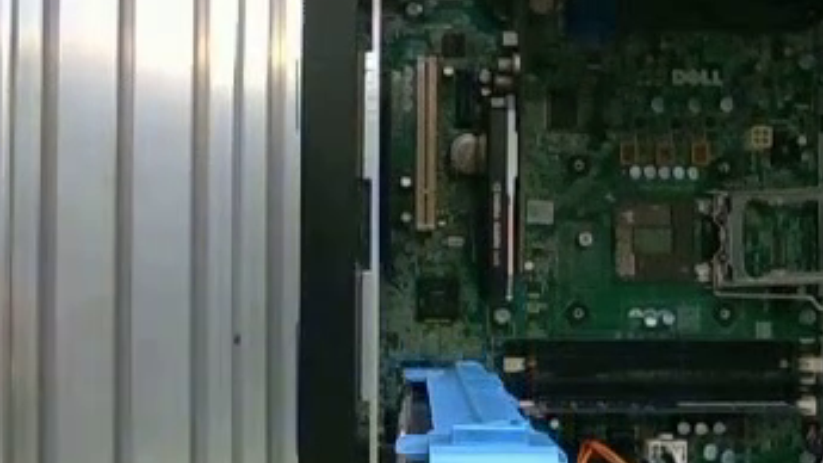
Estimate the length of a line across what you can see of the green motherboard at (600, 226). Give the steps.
Real size: about 19.9 cm
Endpoints: (598, 436), (603, 42)
Size in the image = sqrt((603 - 598)^2 + (436 - 42)^2) = 394 px
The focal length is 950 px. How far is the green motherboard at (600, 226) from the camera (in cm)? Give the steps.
Depth = focal length * real size / size in the image = 950 * 19.9 / 394 = 48.0 cm
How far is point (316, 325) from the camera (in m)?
0.320
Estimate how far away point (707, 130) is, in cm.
48.3
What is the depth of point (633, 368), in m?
0.472
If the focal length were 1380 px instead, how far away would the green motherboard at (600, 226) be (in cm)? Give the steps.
Depth = focal length * real size / size in the image = 1380 * 19.9 / 394 = 69.7 cm
